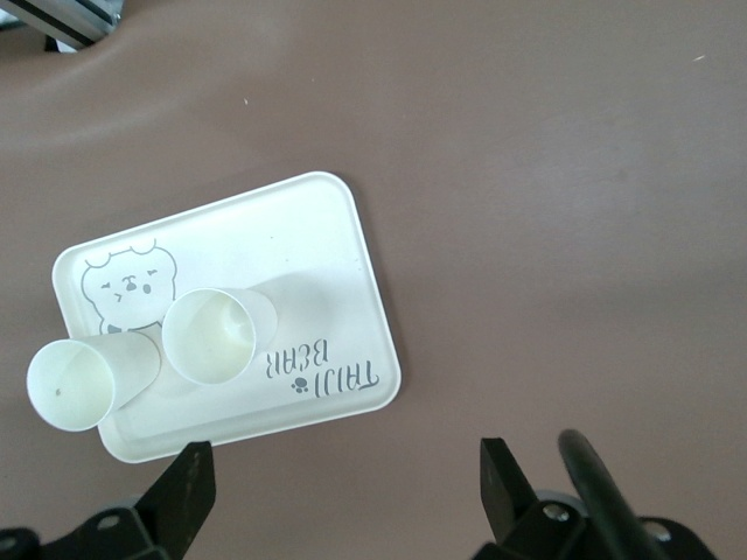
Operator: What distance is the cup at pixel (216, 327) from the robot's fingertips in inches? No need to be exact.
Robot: Around 11 in, I'd say.
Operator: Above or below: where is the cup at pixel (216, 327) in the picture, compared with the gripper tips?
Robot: The cup at pixel (216, 327) appears above the gripper tips in the picture.
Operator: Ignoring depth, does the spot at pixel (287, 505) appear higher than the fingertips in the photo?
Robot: No.
